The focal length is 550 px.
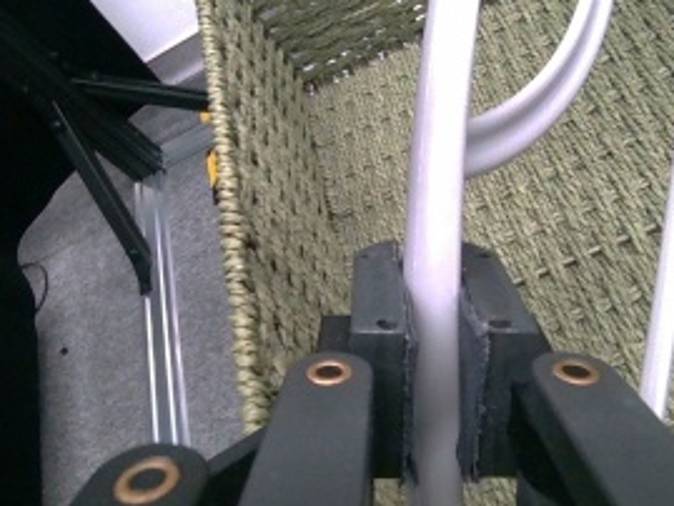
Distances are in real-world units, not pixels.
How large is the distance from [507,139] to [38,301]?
134.2 centimetres

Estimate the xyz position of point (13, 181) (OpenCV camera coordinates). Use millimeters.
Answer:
(-664, -147, 1152)

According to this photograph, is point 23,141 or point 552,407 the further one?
point 23,141

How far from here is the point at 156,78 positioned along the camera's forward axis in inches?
49.91

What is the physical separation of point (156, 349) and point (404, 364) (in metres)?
1.067

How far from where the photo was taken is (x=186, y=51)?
1.370 meters

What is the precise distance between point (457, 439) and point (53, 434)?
1179 mm

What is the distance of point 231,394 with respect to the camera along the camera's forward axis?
3.170 feet

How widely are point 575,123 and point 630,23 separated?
6.6 cm

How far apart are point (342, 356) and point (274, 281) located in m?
0.107

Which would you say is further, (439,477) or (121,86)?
(121,86)

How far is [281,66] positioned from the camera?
12.54 inches

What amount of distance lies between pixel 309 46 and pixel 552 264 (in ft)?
0.632

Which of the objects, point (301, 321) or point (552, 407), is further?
point (301, 321)

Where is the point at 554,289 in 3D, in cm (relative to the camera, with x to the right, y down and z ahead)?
(9.6, 1.6, 23.5)

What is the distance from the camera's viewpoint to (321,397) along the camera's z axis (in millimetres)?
68

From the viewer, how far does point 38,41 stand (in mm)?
1048

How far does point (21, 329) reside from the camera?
1138mm

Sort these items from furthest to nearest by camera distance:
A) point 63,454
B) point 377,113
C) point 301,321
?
point 63,454, point 377,113, point 301,321

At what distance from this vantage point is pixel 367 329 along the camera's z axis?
3.11 inches

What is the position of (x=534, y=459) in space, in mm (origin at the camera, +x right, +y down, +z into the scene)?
(27, 28, 72)

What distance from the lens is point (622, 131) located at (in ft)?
0.832

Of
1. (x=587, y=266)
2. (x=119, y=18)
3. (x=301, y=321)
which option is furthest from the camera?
(x=119, y=18)
